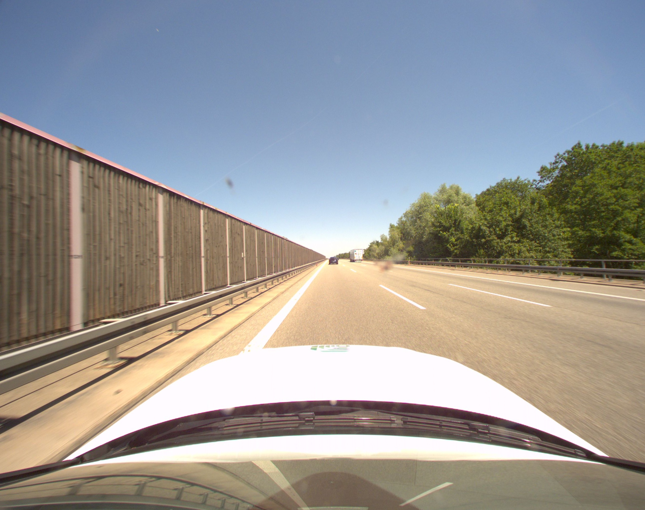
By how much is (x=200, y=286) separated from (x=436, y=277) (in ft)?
51.1

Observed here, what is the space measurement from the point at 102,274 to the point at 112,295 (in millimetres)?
461

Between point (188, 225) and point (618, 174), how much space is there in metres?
42.6

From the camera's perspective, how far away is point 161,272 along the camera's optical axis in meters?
6.04

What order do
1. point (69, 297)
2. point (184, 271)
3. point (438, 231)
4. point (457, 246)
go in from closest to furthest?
point (69, 297) → point (184, 271) → point (457, 246) → point (438, 231)

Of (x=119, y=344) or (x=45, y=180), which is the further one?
(x=45, y=180)

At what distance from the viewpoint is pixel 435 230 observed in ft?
119

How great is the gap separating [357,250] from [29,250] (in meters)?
70.9

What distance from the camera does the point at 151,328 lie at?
357cm

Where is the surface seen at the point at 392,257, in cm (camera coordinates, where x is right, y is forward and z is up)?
(1778, 6558, -103)

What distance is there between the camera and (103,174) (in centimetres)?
454

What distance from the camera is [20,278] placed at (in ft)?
10.8

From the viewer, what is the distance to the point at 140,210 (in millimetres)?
5437

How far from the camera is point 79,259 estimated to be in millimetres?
4088

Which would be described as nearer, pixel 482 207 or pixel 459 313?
pixel 459 313

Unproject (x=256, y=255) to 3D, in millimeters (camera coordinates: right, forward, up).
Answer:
(-4080, 14007, -137)

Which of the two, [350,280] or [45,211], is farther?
[350,280]

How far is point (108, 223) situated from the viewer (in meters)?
4.64

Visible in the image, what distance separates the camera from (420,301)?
8085 millimetres

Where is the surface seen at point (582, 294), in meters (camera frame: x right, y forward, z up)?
(9.97, 9.42, -1.57)

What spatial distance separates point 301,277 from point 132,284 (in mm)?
13205

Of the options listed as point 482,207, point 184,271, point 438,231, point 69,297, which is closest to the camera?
point 69,297

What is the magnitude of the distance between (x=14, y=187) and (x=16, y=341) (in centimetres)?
203
